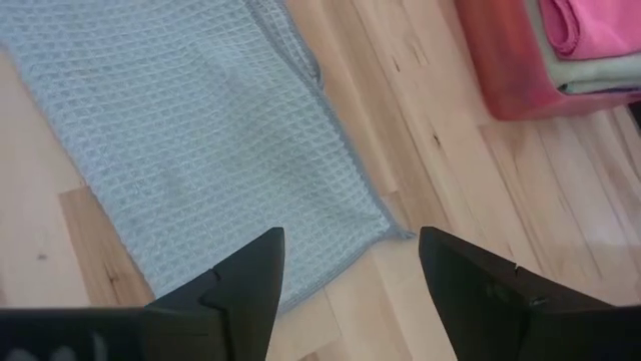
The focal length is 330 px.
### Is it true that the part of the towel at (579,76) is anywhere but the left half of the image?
Yes.

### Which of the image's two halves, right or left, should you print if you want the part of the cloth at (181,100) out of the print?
Right.

